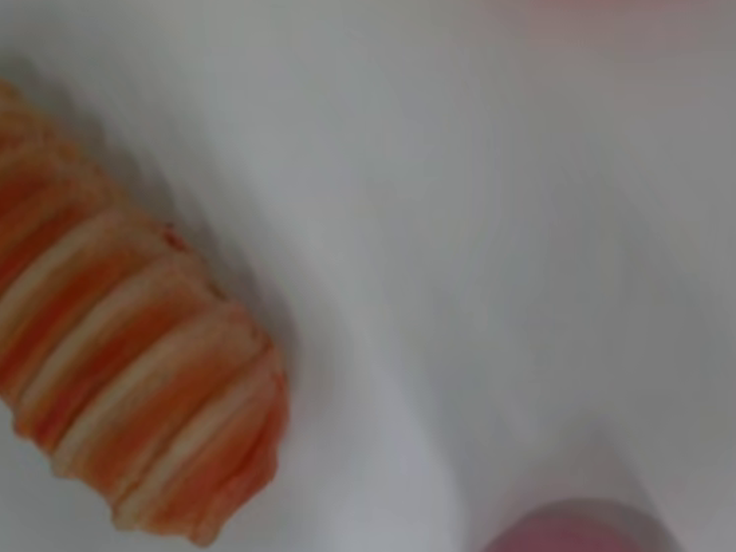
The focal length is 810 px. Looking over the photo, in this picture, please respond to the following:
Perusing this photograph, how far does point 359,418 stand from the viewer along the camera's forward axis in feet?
0.706

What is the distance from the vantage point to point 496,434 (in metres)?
0.210

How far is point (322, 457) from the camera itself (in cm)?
21.6

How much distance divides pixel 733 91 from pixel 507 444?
10.5 cm

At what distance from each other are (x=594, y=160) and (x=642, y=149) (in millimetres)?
12

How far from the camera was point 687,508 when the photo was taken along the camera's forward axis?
20.4 cm

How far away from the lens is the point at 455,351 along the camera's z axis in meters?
0.212

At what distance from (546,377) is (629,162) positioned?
5.9 centimetres

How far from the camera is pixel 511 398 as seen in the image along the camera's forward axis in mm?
210

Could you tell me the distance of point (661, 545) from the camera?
0.670 feet

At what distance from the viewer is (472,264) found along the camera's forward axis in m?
0.213

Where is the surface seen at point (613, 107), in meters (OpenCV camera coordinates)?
(0.063, -0.043, 0.209)

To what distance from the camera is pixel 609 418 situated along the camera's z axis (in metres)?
0.207

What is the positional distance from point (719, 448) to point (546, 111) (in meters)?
0.095

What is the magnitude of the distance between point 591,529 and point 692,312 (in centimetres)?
6.0

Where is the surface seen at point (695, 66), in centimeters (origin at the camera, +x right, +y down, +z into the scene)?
(8.3, -5.3, 20.8)

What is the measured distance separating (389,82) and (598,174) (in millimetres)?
60

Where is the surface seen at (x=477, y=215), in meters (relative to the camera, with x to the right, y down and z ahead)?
(0.029, -0.016, 0.213)
